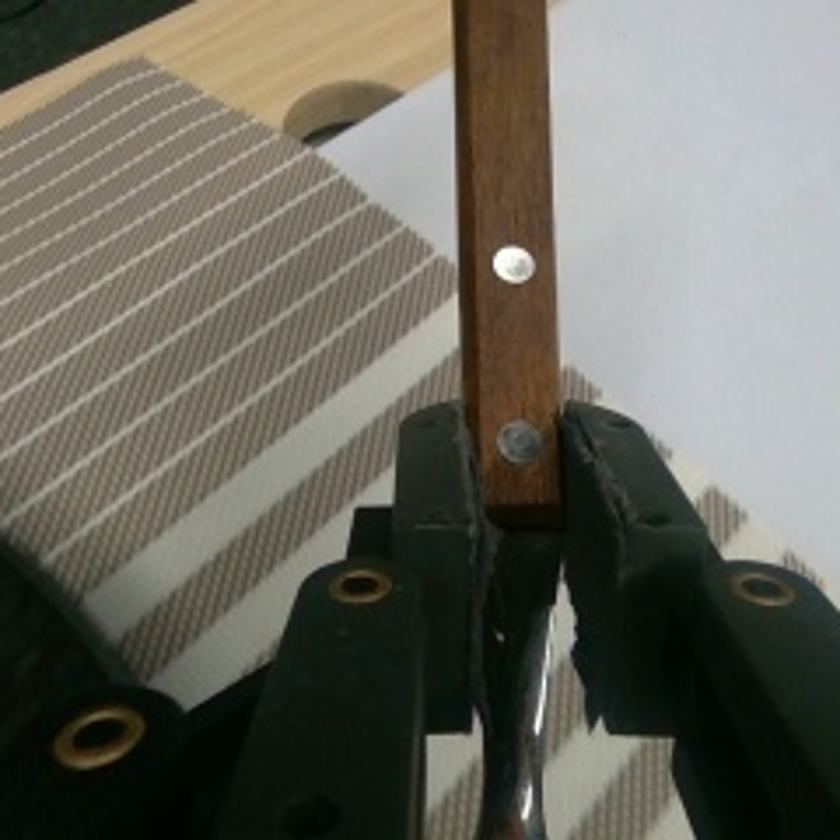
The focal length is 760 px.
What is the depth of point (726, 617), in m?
0.067
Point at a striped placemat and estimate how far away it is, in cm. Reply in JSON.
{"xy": [117, 330], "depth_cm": 18.4}
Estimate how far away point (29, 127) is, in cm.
22.9
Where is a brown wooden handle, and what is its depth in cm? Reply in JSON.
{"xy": [505, 225], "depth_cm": 9.8}
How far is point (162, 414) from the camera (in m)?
0.176
